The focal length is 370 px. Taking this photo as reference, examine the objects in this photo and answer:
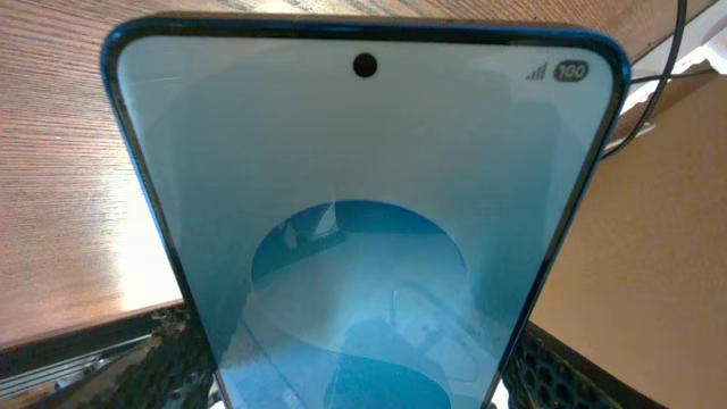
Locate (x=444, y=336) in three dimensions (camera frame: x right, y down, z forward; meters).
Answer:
(0.018, 0.029, 0.082)

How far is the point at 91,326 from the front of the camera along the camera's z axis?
0.314 m

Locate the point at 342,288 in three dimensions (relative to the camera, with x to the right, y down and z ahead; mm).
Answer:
(-4, 16, 73)

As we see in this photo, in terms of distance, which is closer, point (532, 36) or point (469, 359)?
point (532, 36)

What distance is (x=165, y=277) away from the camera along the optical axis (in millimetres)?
296

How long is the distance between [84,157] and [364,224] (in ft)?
0.499

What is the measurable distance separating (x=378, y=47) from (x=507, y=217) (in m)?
0.037

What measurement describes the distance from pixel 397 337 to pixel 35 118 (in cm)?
14.8

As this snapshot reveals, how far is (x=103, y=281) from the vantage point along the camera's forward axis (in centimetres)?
25.4

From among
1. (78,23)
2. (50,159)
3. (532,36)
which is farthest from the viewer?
(50,159)

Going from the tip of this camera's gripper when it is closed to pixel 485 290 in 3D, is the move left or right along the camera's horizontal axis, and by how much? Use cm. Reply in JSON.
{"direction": "right", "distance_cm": 2.6}

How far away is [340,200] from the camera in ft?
0.206

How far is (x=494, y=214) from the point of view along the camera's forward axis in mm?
66

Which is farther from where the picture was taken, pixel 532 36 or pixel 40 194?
pixel 40 194

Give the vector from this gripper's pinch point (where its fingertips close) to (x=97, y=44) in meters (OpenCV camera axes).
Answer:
(-0.087, -0.086, 0.025)

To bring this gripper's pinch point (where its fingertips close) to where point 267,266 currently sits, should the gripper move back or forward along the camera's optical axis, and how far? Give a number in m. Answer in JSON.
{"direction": "back", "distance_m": 0.023}

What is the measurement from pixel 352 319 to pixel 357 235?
0.072 feet

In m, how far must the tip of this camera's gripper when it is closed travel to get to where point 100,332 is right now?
0.338

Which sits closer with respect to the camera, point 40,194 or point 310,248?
point 310,248

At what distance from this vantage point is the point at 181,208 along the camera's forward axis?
0.211 ft

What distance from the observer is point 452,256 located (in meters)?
0.070

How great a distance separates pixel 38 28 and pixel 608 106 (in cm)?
14.9

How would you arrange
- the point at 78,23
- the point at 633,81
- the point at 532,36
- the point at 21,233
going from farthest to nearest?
1. the point at 633,81
2. the point at 21,233
3. the point at 78,23
4. the point at 532,36

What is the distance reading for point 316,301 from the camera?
0.250 ft

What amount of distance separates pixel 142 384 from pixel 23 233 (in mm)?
163

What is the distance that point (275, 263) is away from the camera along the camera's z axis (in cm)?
7.1

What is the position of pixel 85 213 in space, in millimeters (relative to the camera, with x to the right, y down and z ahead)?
(-142, 4, 186)
